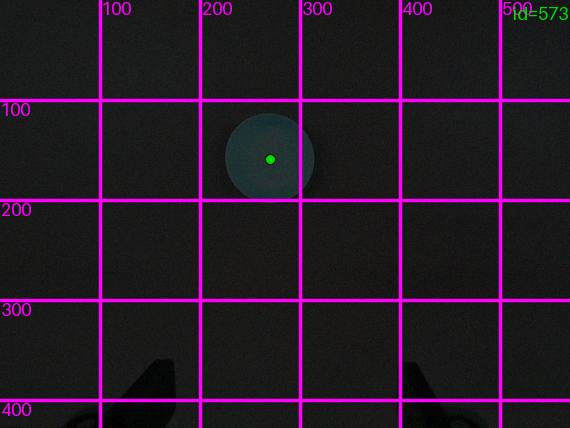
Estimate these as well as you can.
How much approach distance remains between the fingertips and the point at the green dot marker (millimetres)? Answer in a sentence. For the fingertips to be even with the point at the green dot marker, the arm must advance 406 millimeters.
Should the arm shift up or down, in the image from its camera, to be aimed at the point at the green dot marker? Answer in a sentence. To be aimed dead at the point at the green dot marker, I should move in my camera view up.
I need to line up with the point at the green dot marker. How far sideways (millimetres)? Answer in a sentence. To be in line with the point at the green dot marker, the fingertips should slide 50 millimeters to the left.
